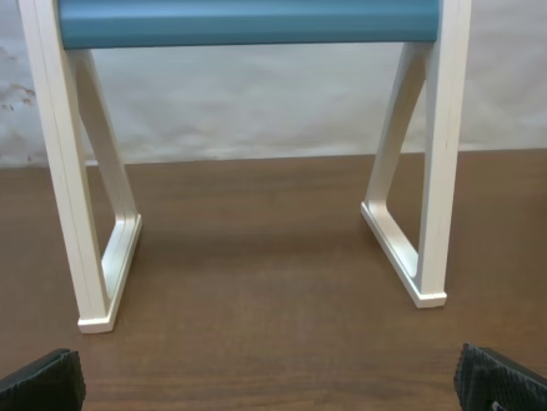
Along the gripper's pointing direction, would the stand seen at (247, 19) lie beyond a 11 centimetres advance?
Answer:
Yes.
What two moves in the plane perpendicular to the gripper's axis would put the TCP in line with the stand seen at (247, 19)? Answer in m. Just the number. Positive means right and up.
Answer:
[-0.021, 0.067]
